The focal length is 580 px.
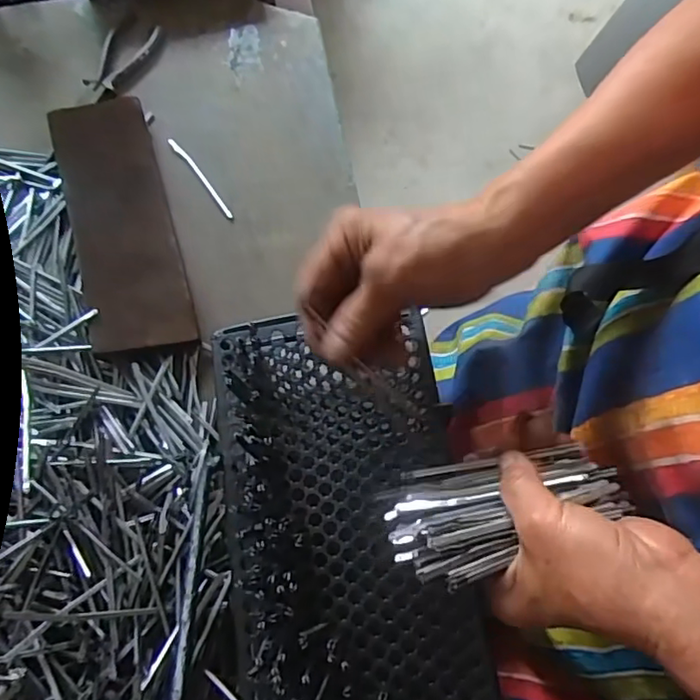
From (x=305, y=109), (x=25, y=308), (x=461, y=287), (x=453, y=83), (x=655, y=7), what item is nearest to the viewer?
(x=461, y=287)

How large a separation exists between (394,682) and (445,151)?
1.00 m

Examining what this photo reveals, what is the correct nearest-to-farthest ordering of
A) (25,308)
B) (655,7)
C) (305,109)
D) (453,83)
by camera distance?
(25,308), (305,109), (655,7), (453,83)

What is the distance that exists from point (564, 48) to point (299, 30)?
84.6 cm

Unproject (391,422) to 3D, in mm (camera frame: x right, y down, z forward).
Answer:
(27, 47, 377)

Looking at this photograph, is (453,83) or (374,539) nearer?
(374,539)

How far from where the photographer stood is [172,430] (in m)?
0.46

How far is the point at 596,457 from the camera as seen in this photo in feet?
1.20

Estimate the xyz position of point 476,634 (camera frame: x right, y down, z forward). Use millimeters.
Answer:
(73, 164, 334)

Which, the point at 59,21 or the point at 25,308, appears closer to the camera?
the point at 25,308

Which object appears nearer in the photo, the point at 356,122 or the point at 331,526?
the point at 331,526

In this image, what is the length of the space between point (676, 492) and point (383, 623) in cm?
17.7

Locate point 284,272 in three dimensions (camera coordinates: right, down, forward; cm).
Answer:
(-5.7, -6.7, 50.7)

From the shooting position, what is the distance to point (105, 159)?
0.53 m

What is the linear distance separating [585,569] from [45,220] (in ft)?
1.67

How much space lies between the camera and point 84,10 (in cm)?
60.9

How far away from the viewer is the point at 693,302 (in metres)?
0.30

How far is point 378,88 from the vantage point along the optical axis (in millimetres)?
1159

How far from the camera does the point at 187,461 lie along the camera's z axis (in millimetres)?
441

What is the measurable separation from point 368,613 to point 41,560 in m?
0.22

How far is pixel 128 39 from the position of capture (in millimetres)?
592

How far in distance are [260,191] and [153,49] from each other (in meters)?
0.20

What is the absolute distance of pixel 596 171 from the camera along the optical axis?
30.6 cm
